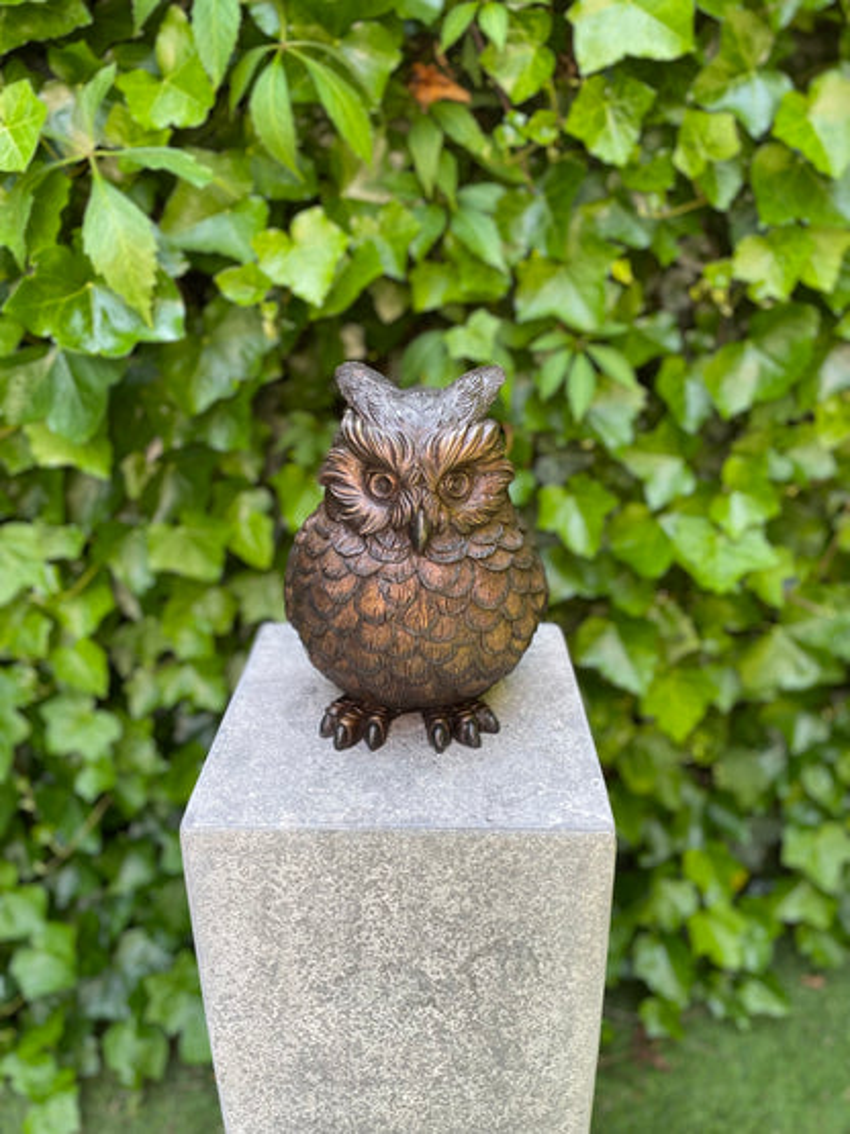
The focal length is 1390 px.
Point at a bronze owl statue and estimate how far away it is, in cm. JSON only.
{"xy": [413, 562], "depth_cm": 85.7}
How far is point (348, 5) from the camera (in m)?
1.044
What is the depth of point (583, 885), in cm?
87.2
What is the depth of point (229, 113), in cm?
110.0
